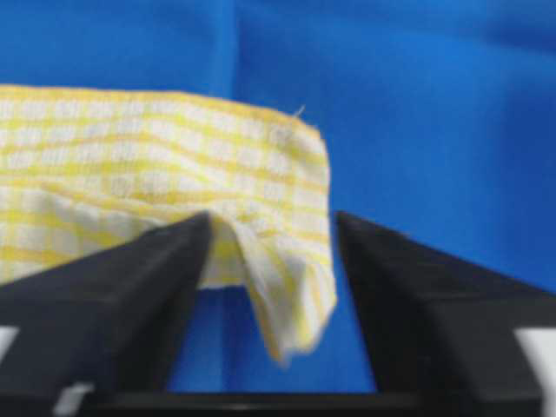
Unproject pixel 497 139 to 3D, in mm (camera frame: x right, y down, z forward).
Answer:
(115, -33, 277)

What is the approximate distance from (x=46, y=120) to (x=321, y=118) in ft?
0.392

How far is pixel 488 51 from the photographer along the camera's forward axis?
0.293m

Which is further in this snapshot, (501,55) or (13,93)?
(501,55)

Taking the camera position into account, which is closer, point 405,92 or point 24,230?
point 24,230

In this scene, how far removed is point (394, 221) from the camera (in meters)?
0.250

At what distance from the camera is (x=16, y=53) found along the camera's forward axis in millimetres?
234

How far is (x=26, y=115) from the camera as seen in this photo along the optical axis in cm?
22.4

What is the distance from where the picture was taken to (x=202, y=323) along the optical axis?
0.718 ft

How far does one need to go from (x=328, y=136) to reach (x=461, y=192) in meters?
0.070

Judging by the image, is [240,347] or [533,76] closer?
[240,347]

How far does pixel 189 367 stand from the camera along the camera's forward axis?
0.213 metres

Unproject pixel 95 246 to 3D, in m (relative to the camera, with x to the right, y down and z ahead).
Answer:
(-0.065, 0.016, 0.208)

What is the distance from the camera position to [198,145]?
23.5cm

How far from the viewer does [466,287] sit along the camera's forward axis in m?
0.092

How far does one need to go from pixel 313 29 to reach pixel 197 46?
0.193 ft

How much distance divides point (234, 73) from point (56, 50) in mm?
78

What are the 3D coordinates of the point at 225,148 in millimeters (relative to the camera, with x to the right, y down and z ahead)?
(-18, -25, 238)

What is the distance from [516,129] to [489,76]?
3.2cm

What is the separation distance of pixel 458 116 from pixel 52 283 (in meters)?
0.233

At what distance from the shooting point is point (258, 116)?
0.806 feet
